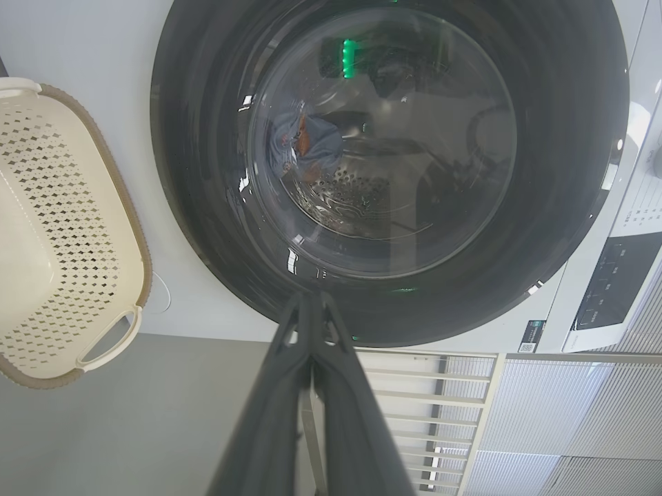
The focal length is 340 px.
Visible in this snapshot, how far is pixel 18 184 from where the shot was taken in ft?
1.32

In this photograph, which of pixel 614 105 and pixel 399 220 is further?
pixel 399 220

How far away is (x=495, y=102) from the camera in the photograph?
1.010 feet

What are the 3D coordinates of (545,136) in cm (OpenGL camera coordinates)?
(19.1, 9.9, -29.9)

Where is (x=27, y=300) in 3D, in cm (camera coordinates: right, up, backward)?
(-40.4, -7.1, -42.5)

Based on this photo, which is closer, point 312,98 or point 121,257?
point 312,98

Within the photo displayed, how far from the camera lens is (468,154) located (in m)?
0.34

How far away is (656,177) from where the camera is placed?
337 mm

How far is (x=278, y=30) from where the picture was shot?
1.003 ft

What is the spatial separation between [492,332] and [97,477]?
647 millimetres

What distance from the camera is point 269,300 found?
421mm

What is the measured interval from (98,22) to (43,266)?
1.088 ft

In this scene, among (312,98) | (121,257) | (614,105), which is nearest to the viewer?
(614,105)

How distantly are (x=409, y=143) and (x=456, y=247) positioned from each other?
131 mm

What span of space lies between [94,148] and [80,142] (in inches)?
0.65

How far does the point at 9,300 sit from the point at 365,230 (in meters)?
0.47

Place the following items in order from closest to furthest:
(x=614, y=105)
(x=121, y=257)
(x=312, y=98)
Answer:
(x=614, y=105) → (x=312, y=98) → (x=121, y=257)

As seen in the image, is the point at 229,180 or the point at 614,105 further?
the point at 229,180

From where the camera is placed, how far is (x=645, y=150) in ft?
1.05

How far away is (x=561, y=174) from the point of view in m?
0.30

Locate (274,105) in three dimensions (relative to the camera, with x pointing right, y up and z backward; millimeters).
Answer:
(-61, 157, -365)

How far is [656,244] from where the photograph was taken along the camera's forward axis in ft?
1.27

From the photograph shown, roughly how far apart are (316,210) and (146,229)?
23.8 centimetres
